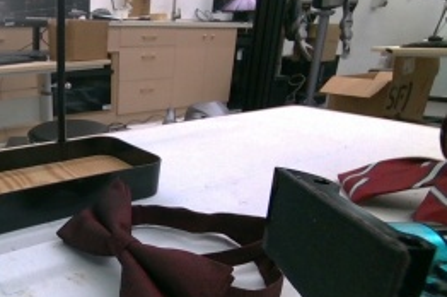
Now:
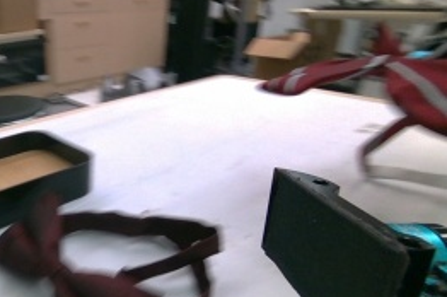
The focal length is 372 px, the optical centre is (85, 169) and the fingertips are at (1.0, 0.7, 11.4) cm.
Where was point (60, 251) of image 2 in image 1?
[129, 231]
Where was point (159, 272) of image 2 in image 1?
[226, 262]
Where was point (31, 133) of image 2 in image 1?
[102, 138]
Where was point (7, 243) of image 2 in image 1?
[79, 222]
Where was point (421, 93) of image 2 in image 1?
out of view
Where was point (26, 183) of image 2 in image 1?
[95, 176]
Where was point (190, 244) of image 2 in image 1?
[255, 241]
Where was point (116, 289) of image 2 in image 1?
[186, 261]
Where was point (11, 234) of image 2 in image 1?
[81, 216]
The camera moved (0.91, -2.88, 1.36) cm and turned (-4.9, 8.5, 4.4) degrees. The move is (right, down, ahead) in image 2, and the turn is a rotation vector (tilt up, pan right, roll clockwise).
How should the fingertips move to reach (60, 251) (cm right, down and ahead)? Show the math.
Match in image 1: (129, 231)
Lens distortion: small
With the camera's turn undone = (129, 231) rotated by (4.9, -8.5, -4.4) degrees = (77, 197)
Parallax in y = 197 - 251 = -54 px
Pixels from centre = 197 - 169 = 28 px
Depth = (focal length * move down - pixels from centre * move ahead) / parallax = (372 * (-2.88) - 28 * 1.36) / (-54) = (-1071.36 - 38.08) / (-54) = -1109.44 / (-54) = 20.5 cm
Right of the camera = (x - centre x) * depth / focal length = (60 - 85) * 20.5 / 372 = -1.4 cm
Down from the camera = (y - centre y) * depth / focal length = (251 - 169) * 20.5 / 372 = 4.5 cm
Offset = (right, down, depth) - fingertips = (-1.4, 4.5, 20.5) - (1.0, 0.7, 11.4) = (-2.4, 3.8, 9.1) cm
Would closing now pinch that exact spot? no
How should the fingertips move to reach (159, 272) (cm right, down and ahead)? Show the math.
Match in image 1: (226, 262)
Lens distortion: small
With the camera's turn undone = (226, 262) rotated by (4.9, -8.5, -4.4) degrees = (169, 217)
Parallax in y = 217 - 272 = -55 px
Pixels from centre = 217 - 169 = 48 px
Depth = (focal length * move down - pixels from centre * move ahead) / parallax = (372 * (-2.88) - 48 * 1.36) / (-55) = (-1071.36 - 65.28) / (-55) = -1136.64 / (-55) = 20.7 cm
Right of the camera = (x - centre x) * depth / focal length = (159 - 85) * 20.7 / 372 = 4.1 cm
Down from the camera = (y - centre y) * depth / focal length = (272 - 169) * 20.7 / 372 = 5.7 cm
Offset = (right, down, depth) - fingertips = (4.1, 5.7, 20.7) - (1.0, 0.7, 11.4) = (3.1, 5.0, 9.3) cm
Would closing now pinch that exact spot? no
